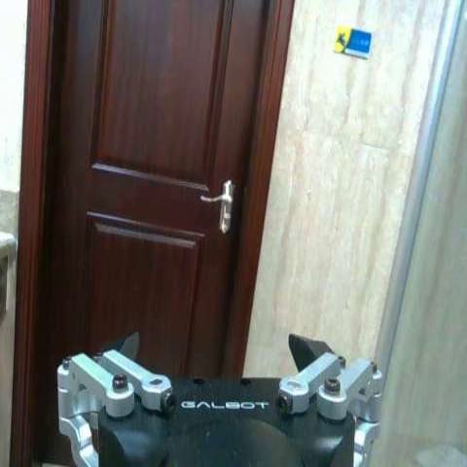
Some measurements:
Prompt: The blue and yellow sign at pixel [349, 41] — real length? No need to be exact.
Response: 0.11 m

